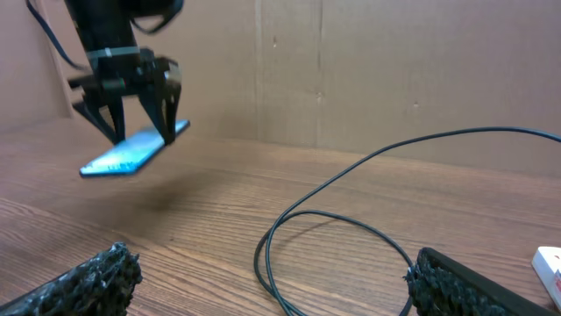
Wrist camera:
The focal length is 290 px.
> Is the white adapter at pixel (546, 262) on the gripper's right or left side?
Going by the photo, right.
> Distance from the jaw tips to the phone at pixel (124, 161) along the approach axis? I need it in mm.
Estimated 223 millimetres.
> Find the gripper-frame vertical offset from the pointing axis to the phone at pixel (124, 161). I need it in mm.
Go 69 millimetres down.
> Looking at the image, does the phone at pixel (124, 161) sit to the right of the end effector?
no
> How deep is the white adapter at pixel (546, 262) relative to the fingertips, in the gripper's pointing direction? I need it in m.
About 0.157 metres along the axis.
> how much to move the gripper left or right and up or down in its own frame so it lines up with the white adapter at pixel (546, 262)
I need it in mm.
It's 285 millimetres right and 156 millimetres down.
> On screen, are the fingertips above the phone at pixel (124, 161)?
No.
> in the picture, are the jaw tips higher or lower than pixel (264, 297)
The jaw tips are higher in the picture.
